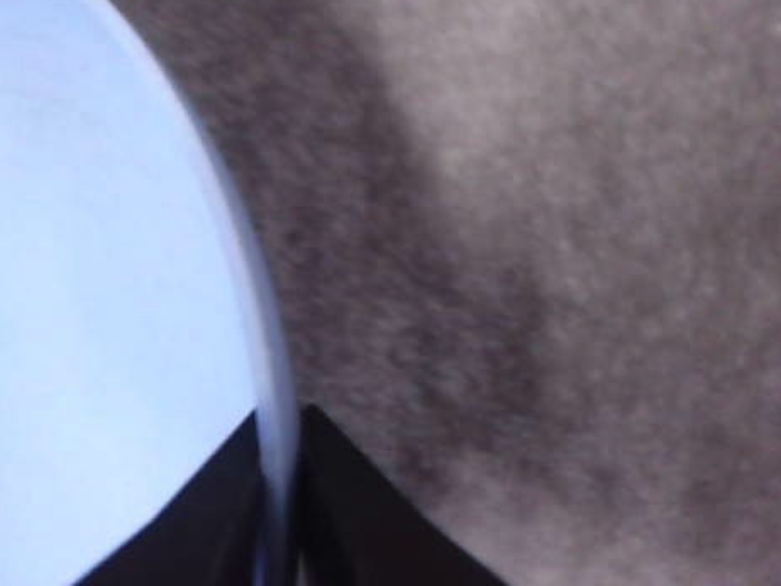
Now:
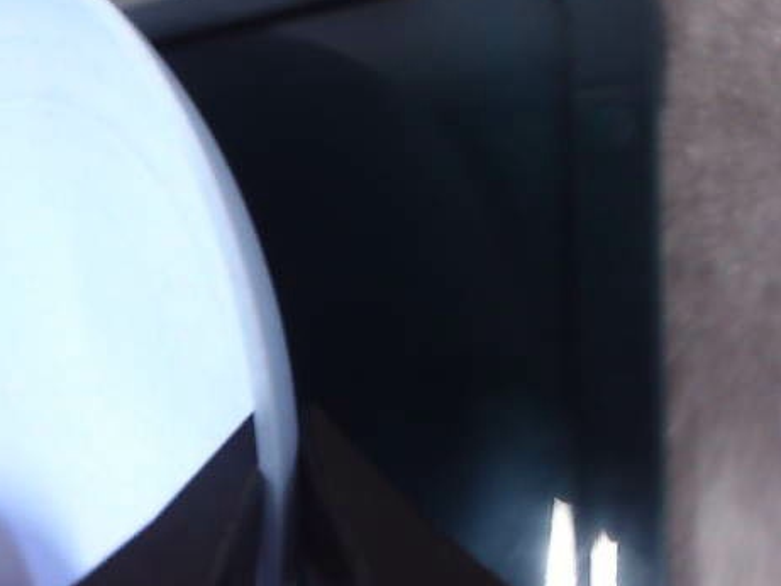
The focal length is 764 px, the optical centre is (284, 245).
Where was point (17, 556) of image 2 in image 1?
out of view
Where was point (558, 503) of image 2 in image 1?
out of view
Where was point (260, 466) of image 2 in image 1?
on the gripper
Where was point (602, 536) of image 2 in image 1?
out of view
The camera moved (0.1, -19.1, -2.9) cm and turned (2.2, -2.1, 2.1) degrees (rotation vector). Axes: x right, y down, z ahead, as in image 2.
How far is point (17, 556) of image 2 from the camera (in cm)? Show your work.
Match in image 1: out of view, so can't triangulate
Estimated depth ≈ 17.9 cm
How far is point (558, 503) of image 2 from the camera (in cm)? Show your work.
Match in image 1: out of view, so can't triangulate
Estimated depth ≈ 12.5 cm
